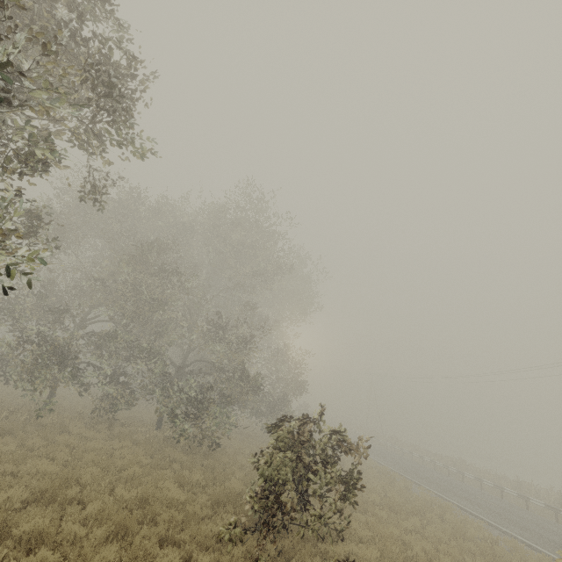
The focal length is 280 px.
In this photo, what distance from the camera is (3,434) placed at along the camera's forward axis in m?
11.0

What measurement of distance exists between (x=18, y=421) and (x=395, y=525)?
55.2ft

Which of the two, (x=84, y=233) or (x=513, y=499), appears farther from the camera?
(x=513, y=499)

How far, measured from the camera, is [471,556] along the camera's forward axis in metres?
10.1

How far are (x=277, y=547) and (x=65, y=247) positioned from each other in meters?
17.2

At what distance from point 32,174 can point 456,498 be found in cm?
2563

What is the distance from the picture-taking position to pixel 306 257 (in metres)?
30.2

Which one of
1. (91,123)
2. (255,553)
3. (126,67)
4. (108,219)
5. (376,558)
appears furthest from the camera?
(108,219)

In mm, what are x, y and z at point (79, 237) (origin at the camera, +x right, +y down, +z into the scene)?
(-11878, -2562, 16562)

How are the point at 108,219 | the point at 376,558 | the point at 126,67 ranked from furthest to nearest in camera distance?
the point at 108,219
the point at 376,558
the point at 126,67

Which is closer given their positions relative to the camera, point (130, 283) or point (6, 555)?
point (6, 555)

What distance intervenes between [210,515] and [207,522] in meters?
0.44

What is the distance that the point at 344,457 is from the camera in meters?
22.7

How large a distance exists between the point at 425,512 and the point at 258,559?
11023 millimetres

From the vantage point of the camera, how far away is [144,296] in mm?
14531

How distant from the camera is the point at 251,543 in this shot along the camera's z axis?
6.86m

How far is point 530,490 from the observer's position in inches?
858

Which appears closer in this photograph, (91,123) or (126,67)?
(91,123)

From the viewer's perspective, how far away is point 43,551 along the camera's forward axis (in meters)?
5.08

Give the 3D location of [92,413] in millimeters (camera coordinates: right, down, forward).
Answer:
(-10437, 7323, 15570)

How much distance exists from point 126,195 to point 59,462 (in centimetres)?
1467
